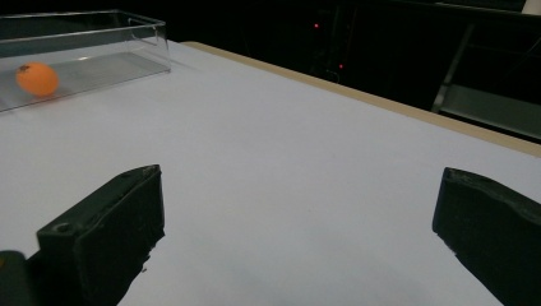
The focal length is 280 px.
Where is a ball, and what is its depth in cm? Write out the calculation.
Position in the image: (37, 78)
Edge pixels: (37, 63), (37, 96)
Size in pixels = 96 - 63 = 33 px
True size: about 4.2 cm
Depth = focal length * true size / size in pixels = 280 * 4.2 / 33 = 35.6 cm
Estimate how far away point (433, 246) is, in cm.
19.8
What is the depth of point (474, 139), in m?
0.331
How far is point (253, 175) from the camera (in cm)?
25.5
